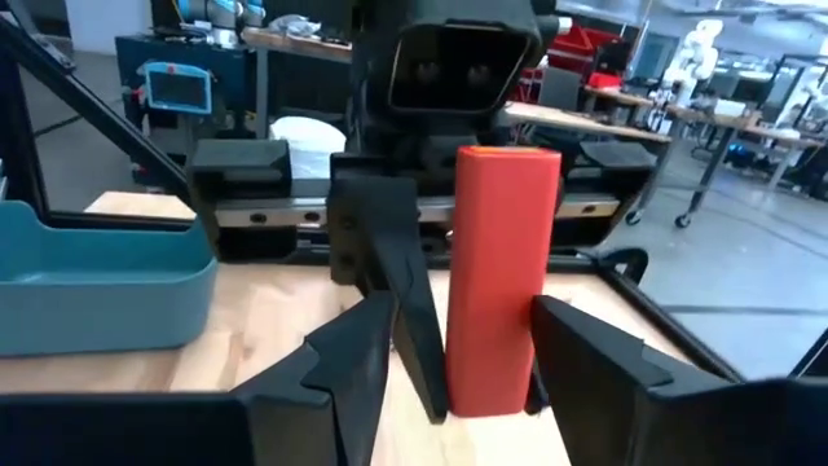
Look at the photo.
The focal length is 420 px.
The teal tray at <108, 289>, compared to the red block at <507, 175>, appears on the left side in the image.
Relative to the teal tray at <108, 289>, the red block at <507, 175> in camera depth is closer.
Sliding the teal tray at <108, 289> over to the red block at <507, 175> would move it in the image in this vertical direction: up.
